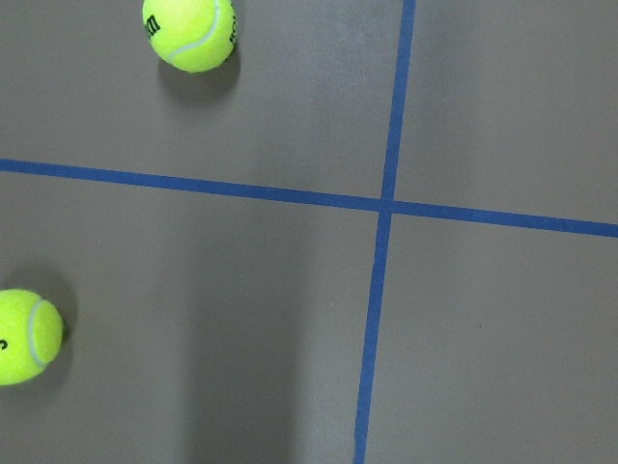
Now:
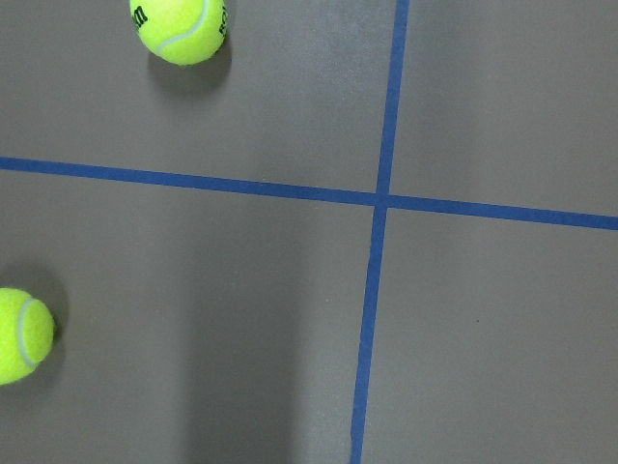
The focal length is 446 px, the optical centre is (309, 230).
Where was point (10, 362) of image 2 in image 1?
[20, 363]
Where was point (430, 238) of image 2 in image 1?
[433, 243]
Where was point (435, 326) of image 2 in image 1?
[438, 330]
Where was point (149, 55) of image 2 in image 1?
[160, 63]
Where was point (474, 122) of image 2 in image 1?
[478, 130]
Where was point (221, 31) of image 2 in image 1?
[231, 39]
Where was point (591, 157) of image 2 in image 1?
[592, 165]
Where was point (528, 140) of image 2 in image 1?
[530, 148]
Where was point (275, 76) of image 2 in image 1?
[283, 84]
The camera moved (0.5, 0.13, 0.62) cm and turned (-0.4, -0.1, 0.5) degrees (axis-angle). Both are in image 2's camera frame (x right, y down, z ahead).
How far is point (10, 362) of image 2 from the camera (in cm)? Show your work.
In image 1: (20, 363)
Lens distortion: small
With the camera's turn undone = (20, 363) rotated by (0.4, 0.1, -0.5) degrees = (23, 362)
Parallax in x = 23 - 10 = 13 px
Pixels from centre = 23 - 309 = -286 px
Depth = (focal length * move right - pixels from centre * move ahead) / parallax = (446 * 0.5 - (-286) * 0.62) / 13 = (223 - (-177.32)) / 13 = 400.32 / 13 = 30.8 cm
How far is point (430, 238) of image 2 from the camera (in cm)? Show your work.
In image 1: (433, 243)
Lens distortion: small
With the camera's turn undone = (433, 243) rotated by (0.4, 0.1, -0.5) degrees = (434, 239)
Parallax in x = 434 - 430 = 4 px, too small to triangulate
Depth by eye: about 34.2 cm
